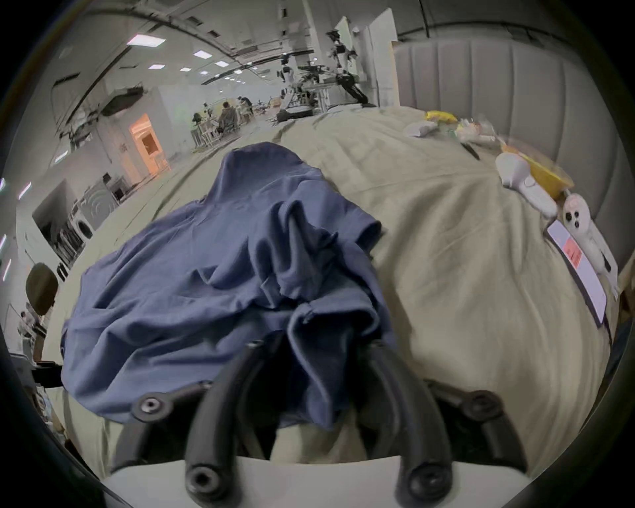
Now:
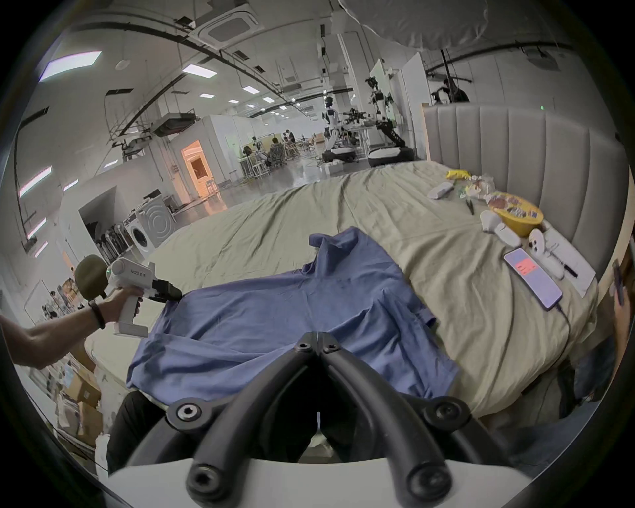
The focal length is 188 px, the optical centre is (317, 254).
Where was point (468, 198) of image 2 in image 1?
[464, 142]
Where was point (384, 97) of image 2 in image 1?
[346, 51]
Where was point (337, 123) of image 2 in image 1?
[293, 80]
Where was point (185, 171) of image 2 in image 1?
[133, 149]
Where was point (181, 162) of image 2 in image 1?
[129, 140]
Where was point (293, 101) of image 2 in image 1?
[249, 65]
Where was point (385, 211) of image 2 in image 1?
[339, 149]
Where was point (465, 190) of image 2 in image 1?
[456, 133]
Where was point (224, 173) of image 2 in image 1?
[174, 145]
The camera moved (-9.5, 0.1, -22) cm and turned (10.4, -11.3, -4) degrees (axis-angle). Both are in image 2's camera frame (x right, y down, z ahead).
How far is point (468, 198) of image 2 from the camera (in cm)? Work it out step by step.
Match in image 1: (464, 142)
Lens distortion: too large to triangulate
Estimated depth: about 48.2 cm
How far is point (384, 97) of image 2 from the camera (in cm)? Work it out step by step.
Match in image 1: (346, 51)
Lens distortion: too large to triangulate
Estimated depth: about 188.5 cm
